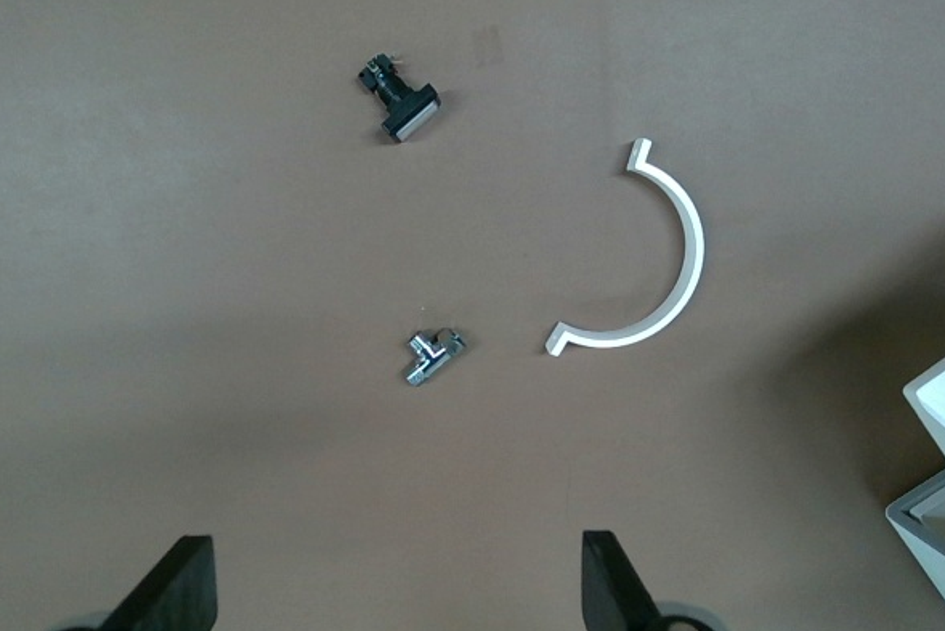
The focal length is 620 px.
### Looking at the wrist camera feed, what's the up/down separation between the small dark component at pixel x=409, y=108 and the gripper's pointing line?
Shift 0.192m up to line up.

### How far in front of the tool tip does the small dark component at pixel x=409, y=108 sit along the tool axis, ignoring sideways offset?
0.336m forward.

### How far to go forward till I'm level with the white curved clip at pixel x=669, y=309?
Estimated 0.370m.

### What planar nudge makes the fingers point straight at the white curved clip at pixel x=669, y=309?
Shift it 0.205m to the right and 0.033m up.

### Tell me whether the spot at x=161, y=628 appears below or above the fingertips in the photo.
In the photo, the spot at x=161, y=628 is below the fingertips.

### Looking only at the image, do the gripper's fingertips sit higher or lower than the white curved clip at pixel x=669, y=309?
In the image, the gripper's fingertips appear lower than the white curved clip at pixel x=669, y=309.

